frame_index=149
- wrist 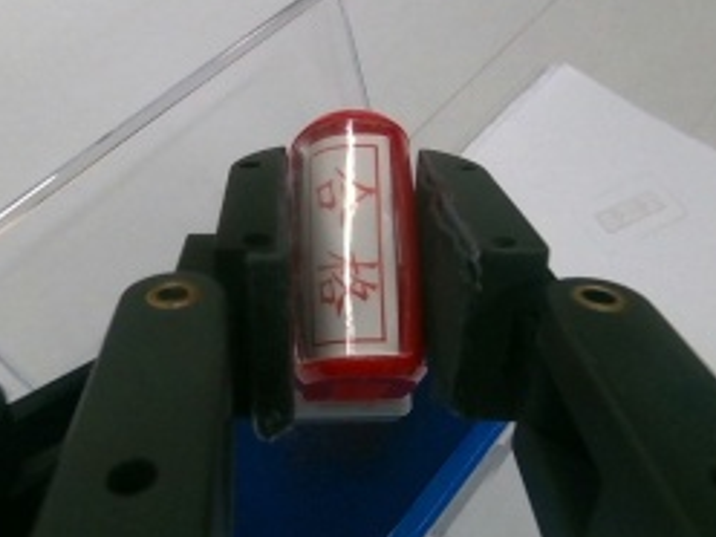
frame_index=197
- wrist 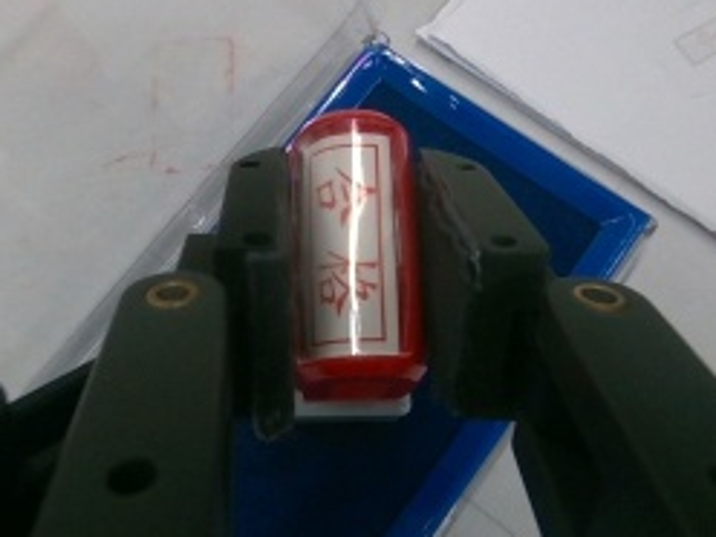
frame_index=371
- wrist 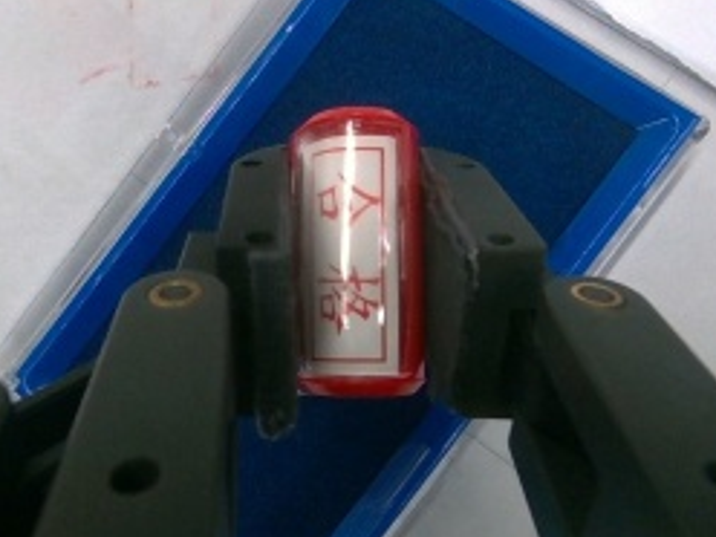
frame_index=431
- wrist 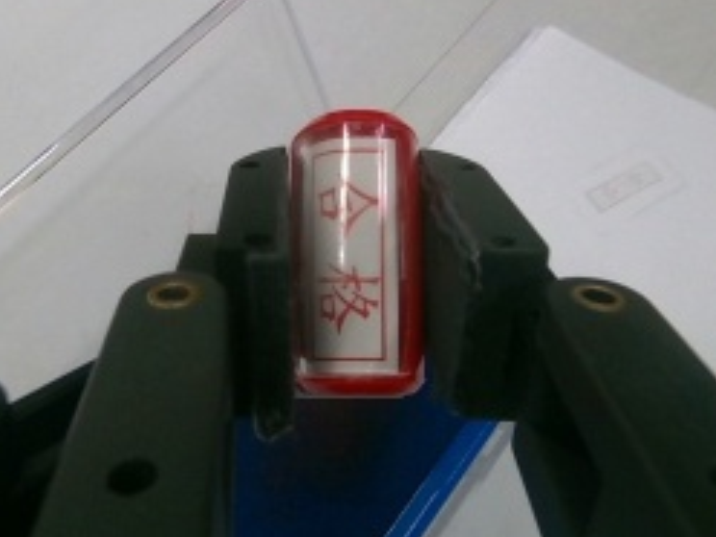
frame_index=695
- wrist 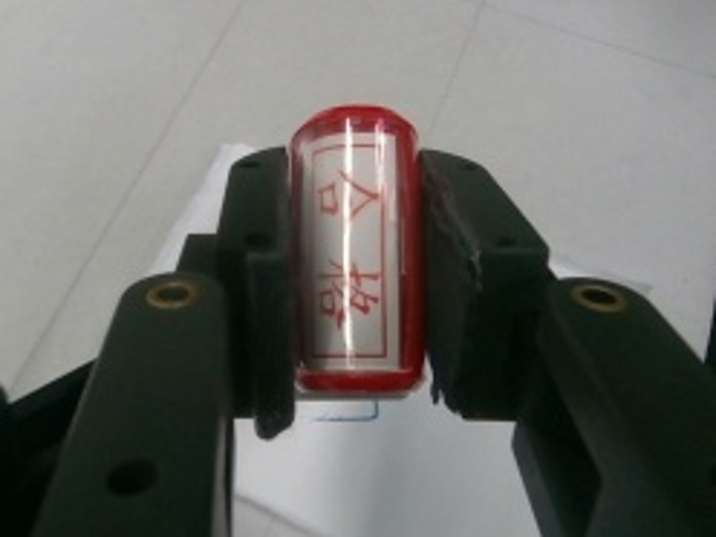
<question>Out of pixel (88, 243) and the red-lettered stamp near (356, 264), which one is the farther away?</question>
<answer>pixel (88, 243)</answer>
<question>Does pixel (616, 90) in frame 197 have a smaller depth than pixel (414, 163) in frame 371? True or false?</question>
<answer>false</answer>
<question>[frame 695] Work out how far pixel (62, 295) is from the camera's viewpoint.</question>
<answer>20.2 centimeters</answer>
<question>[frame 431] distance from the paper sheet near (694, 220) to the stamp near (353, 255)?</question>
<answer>18.2 centimeters</answer>
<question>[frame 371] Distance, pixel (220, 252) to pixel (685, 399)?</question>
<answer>5.6 centimeters</answer>
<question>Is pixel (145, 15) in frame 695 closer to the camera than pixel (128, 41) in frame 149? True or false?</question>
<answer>true</answer>
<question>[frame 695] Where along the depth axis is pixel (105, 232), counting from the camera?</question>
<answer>21.1 centimeters</answer>
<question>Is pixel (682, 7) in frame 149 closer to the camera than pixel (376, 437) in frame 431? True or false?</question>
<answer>false</answer>
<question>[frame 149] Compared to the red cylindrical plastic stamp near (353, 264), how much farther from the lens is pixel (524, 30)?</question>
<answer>21.0 centimeters</answer>
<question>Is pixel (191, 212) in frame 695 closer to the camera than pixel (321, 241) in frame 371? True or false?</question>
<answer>false</answer>
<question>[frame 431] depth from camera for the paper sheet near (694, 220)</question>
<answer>23.8 centimeters</answer>
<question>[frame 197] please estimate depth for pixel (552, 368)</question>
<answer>7.7 centimeters</answer>
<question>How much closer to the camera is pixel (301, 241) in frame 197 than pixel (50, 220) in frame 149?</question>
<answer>13.2 centimeters</answer>
